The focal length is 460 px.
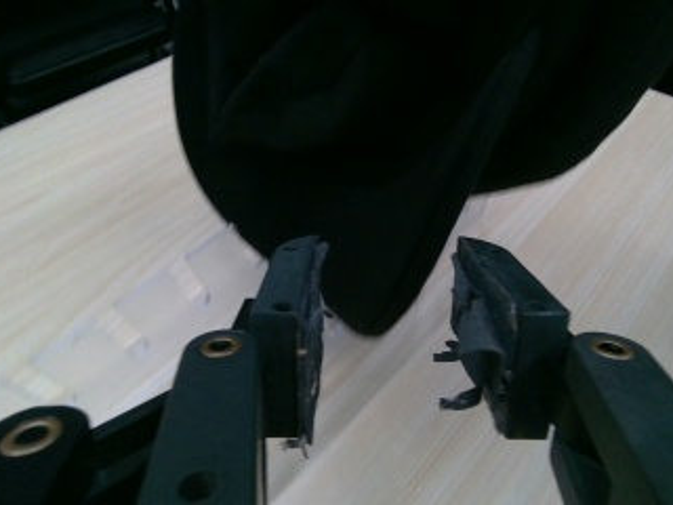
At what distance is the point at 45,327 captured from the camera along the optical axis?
0.28m

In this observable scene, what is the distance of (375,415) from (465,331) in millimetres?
166

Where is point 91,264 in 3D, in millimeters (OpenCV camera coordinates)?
(-166, 8, 313)

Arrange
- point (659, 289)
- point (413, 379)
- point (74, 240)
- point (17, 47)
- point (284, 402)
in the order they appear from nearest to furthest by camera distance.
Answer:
point (284, 402) < point (413, 379) < point (659, 289) < point (74, 240) < point (17, 47)

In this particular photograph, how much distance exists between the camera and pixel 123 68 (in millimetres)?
1132

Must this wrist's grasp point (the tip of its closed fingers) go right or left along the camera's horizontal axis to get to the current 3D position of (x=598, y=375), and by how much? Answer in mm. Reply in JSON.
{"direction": "right", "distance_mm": 24}

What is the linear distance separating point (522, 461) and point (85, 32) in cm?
128.0

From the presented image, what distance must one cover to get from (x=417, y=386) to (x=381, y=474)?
5.0cm

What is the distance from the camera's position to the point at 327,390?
0.25 m

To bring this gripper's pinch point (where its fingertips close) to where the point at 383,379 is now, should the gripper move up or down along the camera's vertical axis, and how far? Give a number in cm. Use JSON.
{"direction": "down", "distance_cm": 6.3}

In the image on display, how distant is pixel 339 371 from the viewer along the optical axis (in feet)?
0.85

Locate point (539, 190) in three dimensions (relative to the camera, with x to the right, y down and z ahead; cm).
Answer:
(15.5, -4.7, 34.4)

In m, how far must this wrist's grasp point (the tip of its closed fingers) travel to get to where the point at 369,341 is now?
0.16

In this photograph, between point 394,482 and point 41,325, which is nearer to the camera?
point 394,482

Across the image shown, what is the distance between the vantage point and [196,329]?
10.32 inches

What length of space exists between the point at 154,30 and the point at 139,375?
1.12 m

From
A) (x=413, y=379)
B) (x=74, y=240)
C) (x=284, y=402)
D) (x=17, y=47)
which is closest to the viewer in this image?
(x=284, y=402)

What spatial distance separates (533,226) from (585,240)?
1.42 inches

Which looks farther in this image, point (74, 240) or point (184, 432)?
point (74, 240)

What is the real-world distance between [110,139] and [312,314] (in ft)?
1.27

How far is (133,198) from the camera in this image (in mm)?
353

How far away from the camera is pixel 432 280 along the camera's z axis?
0.29 m

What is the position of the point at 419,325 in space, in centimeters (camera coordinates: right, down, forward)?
(5.0, 4.4, 27.4)

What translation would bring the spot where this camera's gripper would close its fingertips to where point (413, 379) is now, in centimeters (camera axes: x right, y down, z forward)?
(2.9, 6.3, 13.9)

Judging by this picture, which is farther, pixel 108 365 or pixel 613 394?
pixel 108 365

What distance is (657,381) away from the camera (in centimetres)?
6.1

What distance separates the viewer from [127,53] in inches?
44.01
